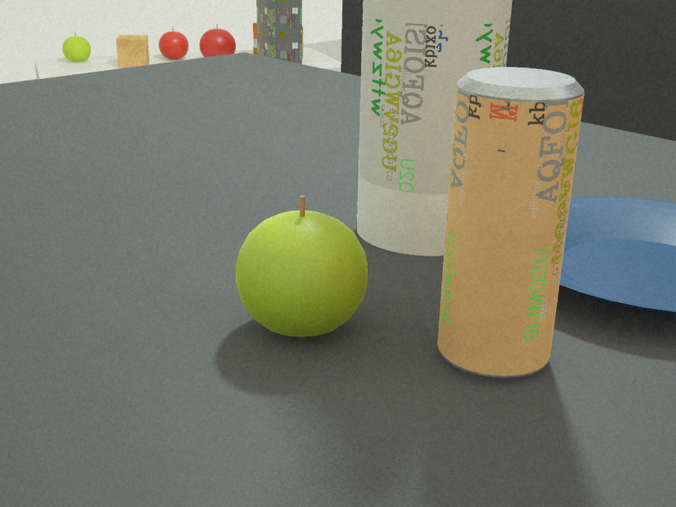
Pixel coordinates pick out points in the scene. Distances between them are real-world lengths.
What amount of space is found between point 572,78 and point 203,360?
0.682 feet

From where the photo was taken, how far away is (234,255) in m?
0.520

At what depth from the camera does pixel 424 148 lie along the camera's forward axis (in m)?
0.500

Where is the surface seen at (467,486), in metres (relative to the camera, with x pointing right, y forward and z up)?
(0.048, 0.318, -0.087)

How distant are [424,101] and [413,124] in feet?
0.051

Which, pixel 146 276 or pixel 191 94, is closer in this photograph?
pixel 146 276

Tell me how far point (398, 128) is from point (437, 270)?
8.7 centimetres

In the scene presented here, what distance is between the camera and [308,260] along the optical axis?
1.284 ft

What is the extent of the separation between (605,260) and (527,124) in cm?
20.1

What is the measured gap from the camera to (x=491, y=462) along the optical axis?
0.333 metres

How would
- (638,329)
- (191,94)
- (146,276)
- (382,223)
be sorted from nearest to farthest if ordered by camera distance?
(638,329)
(146,276)
(382,223)
(191,94)

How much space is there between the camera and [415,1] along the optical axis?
471 millimetres

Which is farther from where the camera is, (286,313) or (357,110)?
(357,110)

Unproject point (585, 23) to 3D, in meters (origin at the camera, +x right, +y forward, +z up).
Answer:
(0.305, 1.050, 0.283)

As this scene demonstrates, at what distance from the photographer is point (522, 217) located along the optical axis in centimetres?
35.5

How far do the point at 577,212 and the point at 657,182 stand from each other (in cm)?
15.1

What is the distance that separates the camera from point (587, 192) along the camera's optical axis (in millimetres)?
647

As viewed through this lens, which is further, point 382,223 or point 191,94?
point 191,94

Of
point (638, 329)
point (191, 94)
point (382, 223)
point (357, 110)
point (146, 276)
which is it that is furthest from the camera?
point (191, 94)

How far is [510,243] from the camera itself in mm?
360

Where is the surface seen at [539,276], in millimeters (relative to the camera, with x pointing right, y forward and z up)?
(87, 368, -10)

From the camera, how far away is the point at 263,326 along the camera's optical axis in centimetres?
43.5

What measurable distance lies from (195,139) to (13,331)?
0.372m
